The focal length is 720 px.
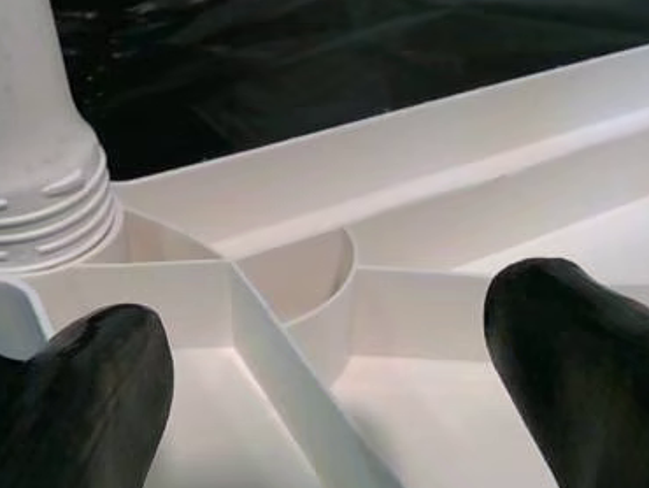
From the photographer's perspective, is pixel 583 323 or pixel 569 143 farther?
pixel 569 143

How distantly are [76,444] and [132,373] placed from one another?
19mm

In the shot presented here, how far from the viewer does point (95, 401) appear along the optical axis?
7.6 centimetres

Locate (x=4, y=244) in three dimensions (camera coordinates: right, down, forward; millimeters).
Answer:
(-88, 0, 189)

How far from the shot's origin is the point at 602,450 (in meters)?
0.08

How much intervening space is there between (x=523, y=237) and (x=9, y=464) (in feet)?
0.79

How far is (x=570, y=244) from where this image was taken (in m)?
0.27

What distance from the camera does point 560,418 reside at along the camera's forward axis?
0.09 m

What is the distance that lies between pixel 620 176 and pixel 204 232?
17.1 centimetres

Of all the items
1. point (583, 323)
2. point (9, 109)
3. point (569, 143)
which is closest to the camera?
point (583, 323)

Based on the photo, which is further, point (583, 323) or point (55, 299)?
point (55, 299)

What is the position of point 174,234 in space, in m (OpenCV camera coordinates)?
(-0.044, -0.003, 0.208)

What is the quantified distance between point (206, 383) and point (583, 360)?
13.9 centimetres

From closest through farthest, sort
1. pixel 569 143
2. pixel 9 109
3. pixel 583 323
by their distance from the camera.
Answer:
pixel 583 323 → pixel 9 109 → pixel 569 143

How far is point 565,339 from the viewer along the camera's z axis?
8.8cm

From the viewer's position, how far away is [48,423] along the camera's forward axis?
6.9 centimetres

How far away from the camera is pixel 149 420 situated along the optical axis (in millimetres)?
92

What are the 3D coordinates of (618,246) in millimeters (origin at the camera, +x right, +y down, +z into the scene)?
(107, 1, 272)

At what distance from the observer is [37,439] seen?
2.62 inches

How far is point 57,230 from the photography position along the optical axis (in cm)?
19.2
